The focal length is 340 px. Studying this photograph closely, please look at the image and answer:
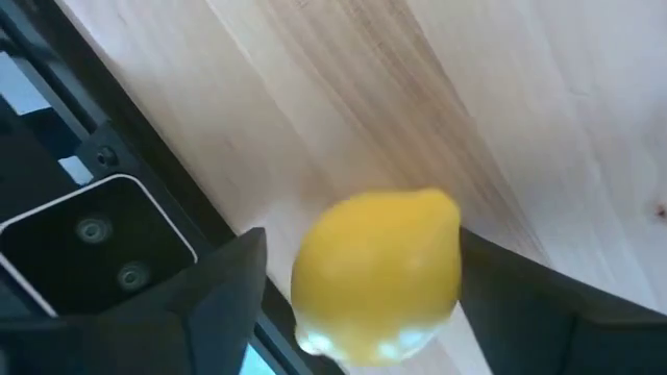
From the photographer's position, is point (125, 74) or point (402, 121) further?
point (125, 74)

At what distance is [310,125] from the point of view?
10.5 centimetres

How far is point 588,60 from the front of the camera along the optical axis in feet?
0.25

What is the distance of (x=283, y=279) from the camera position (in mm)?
134

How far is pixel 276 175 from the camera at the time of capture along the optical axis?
0.381 feet

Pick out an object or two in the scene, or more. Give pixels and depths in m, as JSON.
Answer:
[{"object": "yellow lemon", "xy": [375, 273], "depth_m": 0.093}]

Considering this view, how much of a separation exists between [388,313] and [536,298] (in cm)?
3.8

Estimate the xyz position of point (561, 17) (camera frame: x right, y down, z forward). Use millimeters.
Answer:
(50, -38, 74)

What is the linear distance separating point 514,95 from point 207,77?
0.09 m

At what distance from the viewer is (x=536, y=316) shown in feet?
0.22

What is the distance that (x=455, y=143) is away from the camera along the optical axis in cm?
9.4

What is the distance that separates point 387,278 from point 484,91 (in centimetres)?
5.5

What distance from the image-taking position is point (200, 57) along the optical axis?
0.346 ft

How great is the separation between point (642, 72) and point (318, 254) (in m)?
0.09

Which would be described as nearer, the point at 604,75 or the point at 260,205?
the point at 604,75

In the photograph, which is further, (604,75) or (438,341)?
(438,341)

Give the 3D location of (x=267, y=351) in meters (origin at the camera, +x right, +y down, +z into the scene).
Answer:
(-0.029, 0.069, 0.143)

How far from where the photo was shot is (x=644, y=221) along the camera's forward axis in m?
0.09
